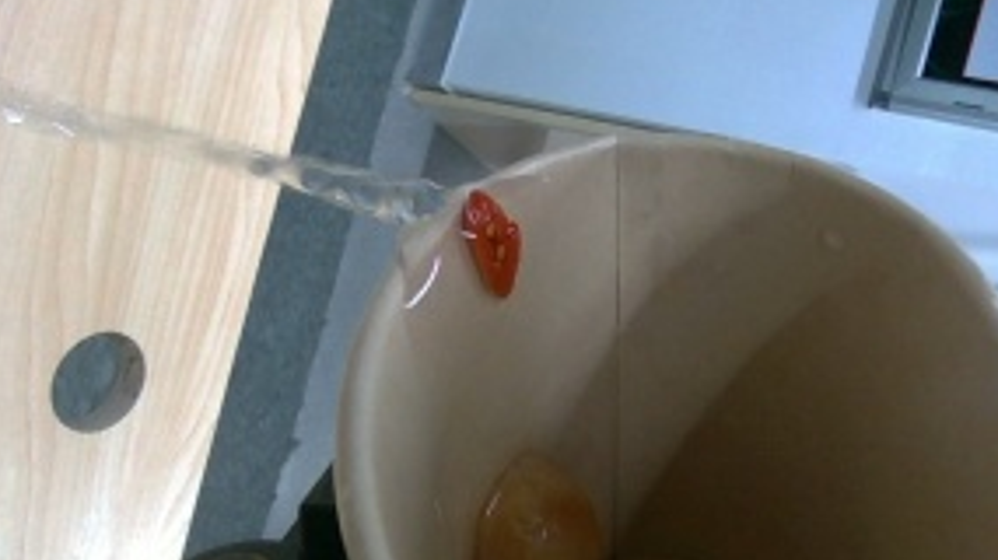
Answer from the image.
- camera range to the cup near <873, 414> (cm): 10.2
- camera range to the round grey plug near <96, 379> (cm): 35.7
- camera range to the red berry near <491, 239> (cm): 9.4
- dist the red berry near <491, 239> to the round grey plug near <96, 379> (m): 0.346
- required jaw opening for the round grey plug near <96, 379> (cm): 4.6
